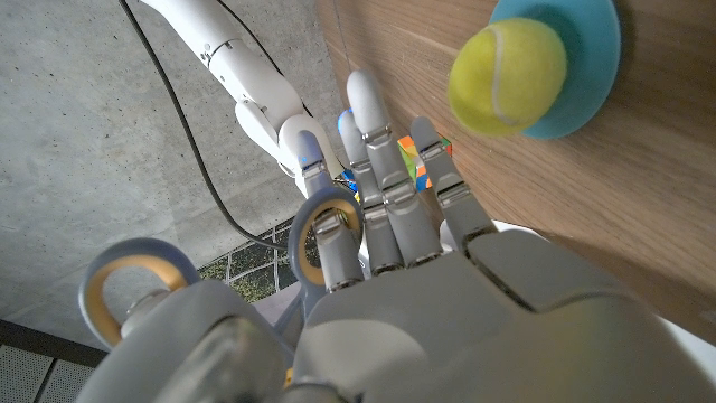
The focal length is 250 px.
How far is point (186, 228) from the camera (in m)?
1.03
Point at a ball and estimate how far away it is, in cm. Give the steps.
Pixel: (508, 73)
Edges: (460, 53), (554, 100)
Size in the image = sqrt((554 - 460)^2 + (100 - 53)^2) = 105 px
Actual size: about 6.2 cm
Depth = focal length * actual size / size in the image = 250 * 6.2 / 105 = 14.8 cm
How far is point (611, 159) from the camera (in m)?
0.16
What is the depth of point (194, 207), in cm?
98.4
